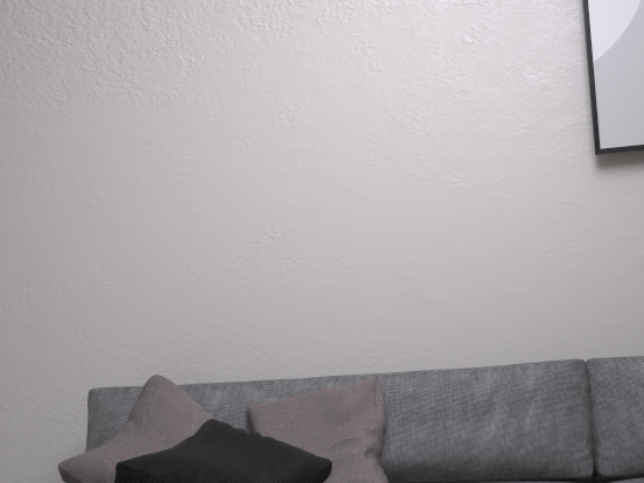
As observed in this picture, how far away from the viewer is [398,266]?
326 cm

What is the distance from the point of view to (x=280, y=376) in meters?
3.30

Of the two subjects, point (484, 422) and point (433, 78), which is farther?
point (433, 78)

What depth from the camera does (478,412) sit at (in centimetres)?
281

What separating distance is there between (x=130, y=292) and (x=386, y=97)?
1.05 metres

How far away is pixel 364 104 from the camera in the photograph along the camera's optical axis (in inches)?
131

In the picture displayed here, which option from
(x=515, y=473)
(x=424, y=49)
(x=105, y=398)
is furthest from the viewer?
(x=424, y=49)

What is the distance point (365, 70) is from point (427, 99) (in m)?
0.22

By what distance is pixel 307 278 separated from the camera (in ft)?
10.9

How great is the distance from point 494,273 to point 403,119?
1.85ft

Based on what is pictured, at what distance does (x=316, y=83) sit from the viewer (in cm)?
335

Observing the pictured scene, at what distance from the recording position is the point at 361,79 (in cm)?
333

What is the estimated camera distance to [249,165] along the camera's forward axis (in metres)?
3.37

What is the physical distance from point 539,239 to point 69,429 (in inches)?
65.2

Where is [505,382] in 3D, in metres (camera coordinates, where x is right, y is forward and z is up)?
(0.50, 2.82, -0.39)

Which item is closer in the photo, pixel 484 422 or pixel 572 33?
pixel 484 422

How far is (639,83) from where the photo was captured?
10.2ft

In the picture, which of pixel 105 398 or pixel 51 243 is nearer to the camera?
pixel 105 398

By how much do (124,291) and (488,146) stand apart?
4.18 feet

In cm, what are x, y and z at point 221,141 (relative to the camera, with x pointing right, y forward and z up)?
(-33, 340, 32)

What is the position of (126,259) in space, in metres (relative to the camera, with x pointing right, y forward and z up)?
(-0.65, 3.43, -0.06)

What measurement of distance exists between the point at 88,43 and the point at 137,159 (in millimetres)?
432

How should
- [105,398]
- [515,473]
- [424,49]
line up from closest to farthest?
[515,473]
[105,398]
[424,49]
